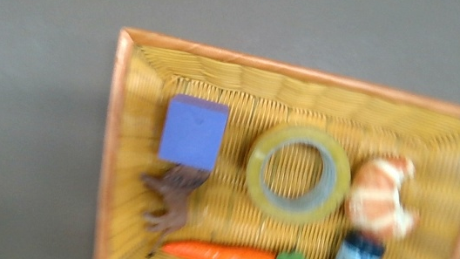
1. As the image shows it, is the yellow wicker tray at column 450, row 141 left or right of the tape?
Right
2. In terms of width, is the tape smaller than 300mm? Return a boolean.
True
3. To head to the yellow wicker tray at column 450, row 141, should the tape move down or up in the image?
Up
